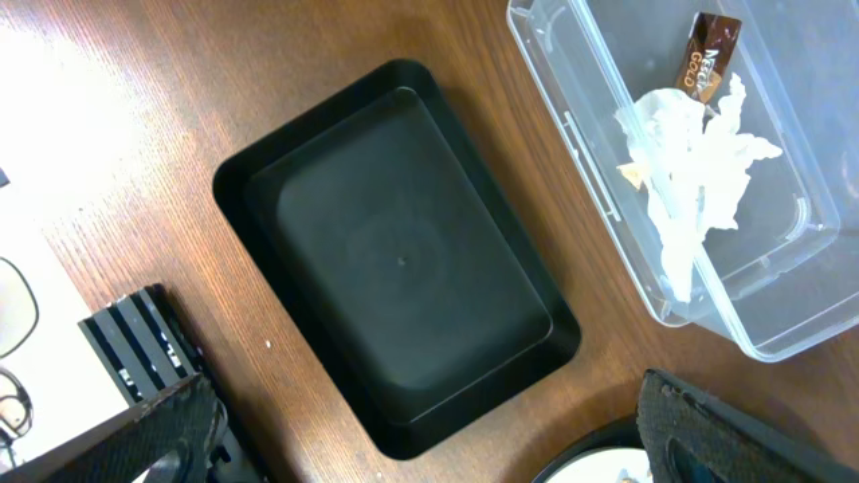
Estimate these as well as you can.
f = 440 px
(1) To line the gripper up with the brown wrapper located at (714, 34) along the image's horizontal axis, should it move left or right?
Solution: Right
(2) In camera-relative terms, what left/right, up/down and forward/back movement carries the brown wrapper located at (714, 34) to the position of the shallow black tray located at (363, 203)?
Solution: 28.9 centimeters left / 13.9 centimeters down / 0.8 centimeters forward
